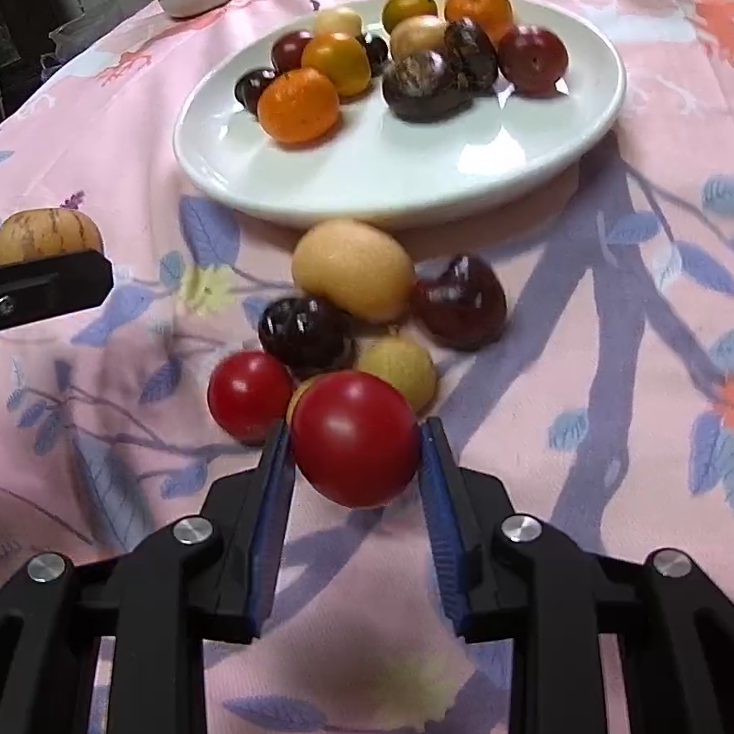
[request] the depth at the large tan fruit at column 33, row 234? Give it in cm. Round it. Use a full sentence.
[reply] The camera sees the large tan fruit at column 33, row 234 at a depth of 14 cm.
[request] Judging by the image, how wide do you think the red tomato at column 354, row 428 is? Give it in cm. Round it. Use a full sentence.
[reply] To grasp the red tomato at column 354, row 428, the gripper must open about 3 cm.
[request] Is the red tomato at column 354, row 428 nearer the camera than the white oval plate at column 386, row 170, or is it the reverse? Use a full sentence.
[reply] Of the white oval plate at column 386, row 170 and the red tomato at column 354, row 428, the one nearer the lens is the red tomato.
